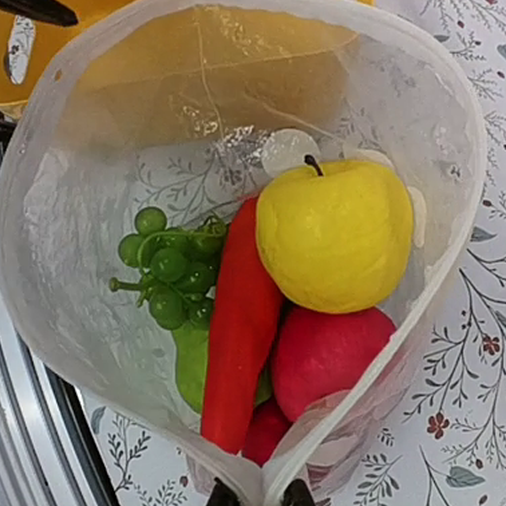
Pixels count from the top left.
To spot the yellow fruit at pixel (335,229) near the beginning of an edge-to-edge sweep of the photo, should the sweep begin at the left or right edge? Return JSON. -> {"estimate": "right"}
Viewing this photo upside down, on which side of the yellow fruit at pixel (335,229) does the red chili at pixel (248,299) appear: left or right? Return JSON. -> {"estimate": "right"}
